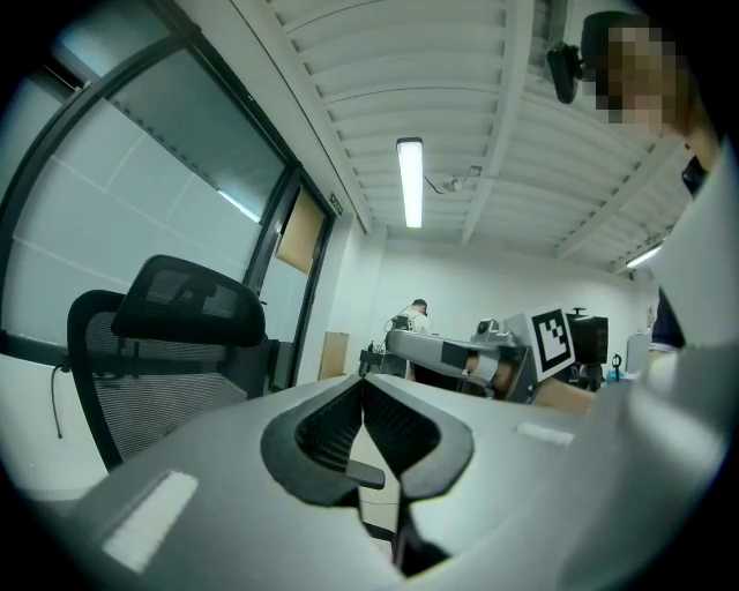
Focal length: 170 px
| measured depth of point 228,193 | 1.02 m. |
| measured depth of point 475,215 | 1.89 m. |
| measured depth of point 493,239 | 2.43 m. |
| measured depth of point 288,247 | 1.68 m. |
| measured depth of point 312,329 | 2.00 m. |
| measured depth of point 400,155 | 1.14 m. |
